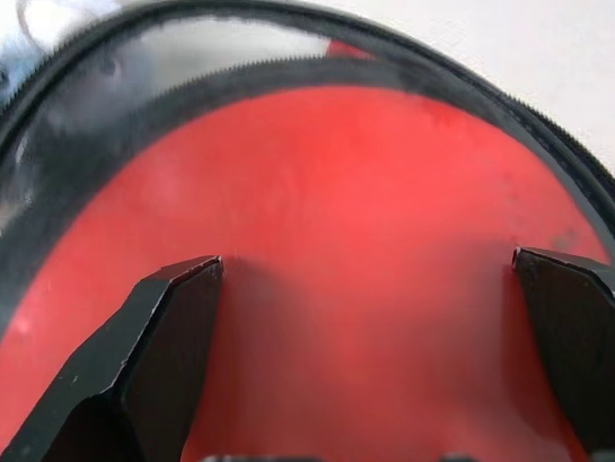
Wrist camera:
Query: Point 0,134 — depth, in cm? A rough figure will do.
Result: 11
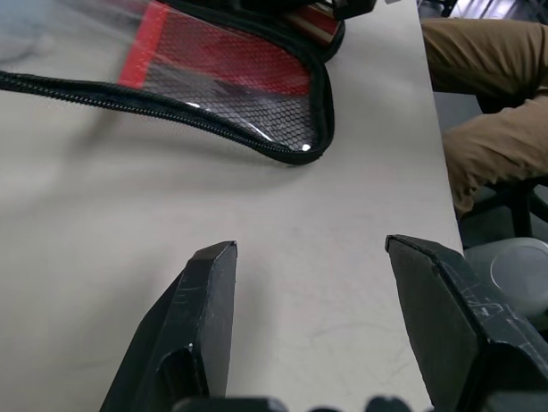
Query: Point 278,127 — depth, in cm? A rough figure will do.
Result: 20
